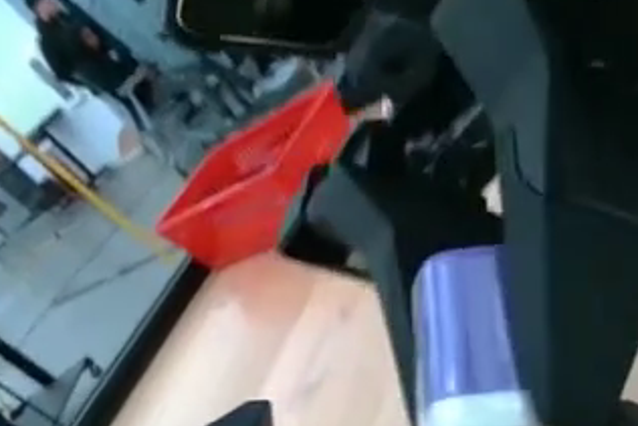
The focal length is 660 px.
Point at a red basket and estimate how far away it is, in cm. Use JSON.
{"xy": [225, 217], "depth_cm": 47.0}
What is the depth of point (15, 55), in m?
4.337
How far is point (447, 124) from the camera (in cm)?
16.4
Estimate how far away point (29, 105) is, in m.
4.517
